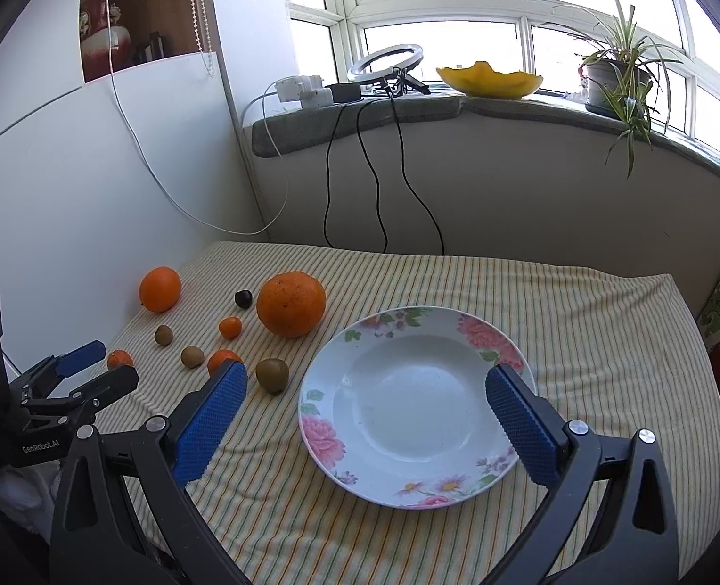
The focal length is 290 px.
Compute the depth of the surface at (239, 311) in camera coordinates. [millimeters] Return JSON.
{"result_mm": 353}
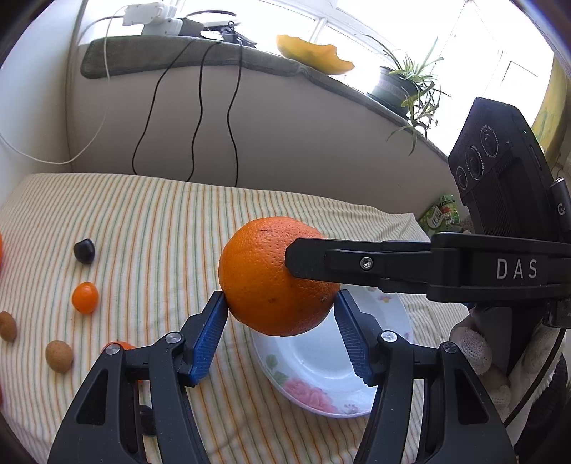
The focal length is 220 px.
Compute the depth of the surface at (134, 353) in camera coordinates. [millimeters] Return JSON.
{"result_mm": 61}
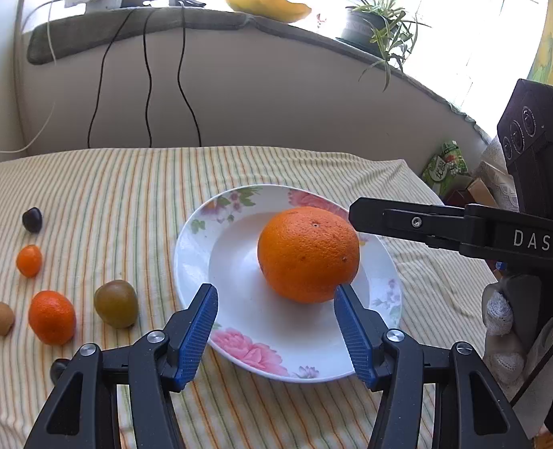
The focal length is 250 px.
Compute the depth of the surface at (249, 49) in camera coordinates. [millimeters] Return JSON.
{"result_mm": 356}
